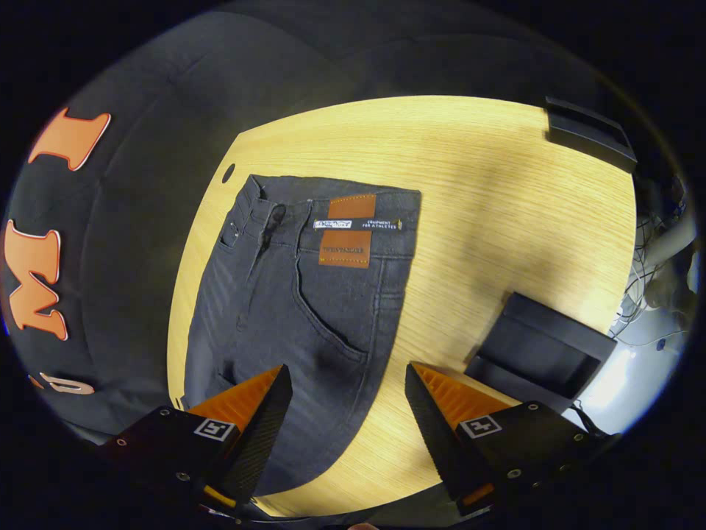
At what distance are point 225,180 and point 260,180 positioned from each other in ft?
0.699

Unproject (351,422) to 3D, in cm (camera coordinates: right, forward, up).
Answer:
(0.0, 14.5, -13.9)

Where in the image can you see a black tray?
(540, 353)

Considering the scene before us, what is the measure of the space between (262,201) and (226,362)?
0.243 meters

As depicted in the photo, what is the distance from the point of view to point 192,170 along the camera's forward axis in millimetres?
468

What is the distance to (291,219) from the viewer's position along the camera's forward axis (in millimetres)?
231

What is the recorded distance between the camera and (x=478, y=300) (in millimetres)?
120

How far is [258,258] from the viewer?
251 millimetres

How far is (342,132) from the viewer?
0.723ft

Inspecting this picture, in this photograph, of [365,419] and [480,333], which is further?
[365,419]

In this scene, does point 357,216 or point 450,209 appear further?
point 357,216

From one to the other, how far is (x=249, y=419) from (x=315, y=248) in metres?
0.157

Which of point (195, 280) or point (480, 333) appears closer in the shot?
point (480, 333)

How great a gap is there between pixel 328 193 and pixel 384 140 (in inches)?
3.04

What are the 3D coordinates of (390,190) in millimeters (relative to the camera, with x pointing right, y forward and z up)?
(28, 169, 64)

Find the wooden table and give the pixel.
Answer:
(496, 191)

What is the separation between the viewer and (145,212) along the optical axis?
404 millimetres

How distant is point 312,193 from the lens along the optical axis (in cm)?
22.2

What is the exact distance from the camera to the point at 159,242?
47.0cm
